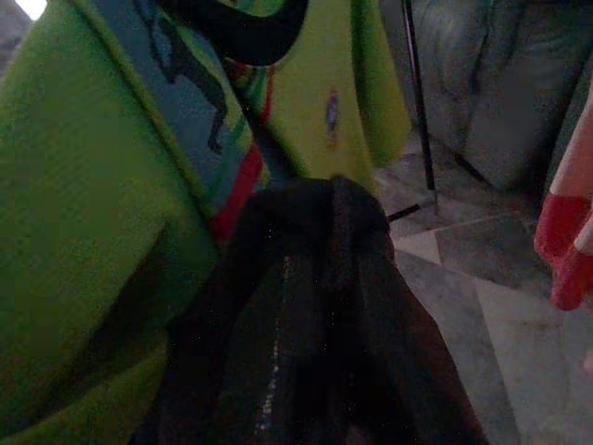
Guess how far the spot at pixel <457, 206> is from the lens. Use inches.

~35.8 in

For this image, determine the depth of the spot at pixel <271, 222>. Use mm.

~87 mm

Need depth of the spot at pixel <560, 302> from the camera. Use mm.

~479 mm

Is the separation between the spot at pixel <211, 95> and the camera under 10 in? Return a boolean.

True

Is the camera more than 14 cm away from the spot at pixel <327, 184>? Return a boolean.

False

